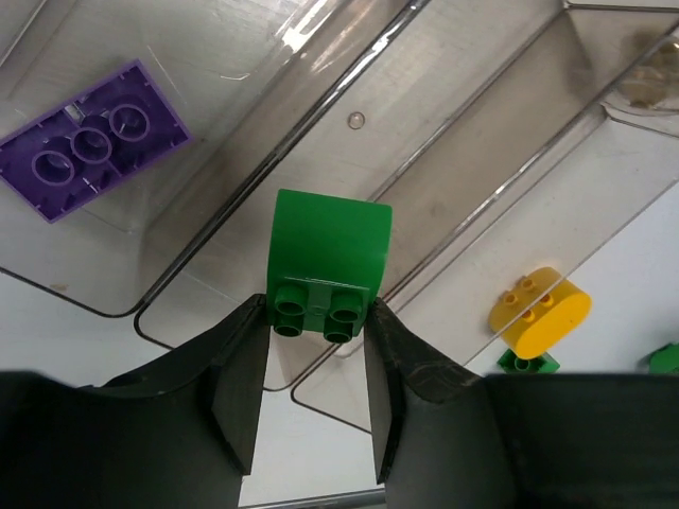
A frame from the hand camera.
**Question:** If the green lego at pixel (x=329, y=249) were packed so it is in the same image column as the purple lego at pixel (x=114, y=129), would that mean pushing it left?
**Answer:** yes

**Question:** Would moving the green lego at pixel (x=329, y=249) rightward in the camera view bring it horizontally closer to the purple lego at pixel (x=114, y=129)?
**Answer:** no

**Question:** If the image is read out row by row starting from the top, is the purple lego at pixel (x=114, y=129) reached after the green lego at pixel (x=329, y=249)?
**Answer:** no

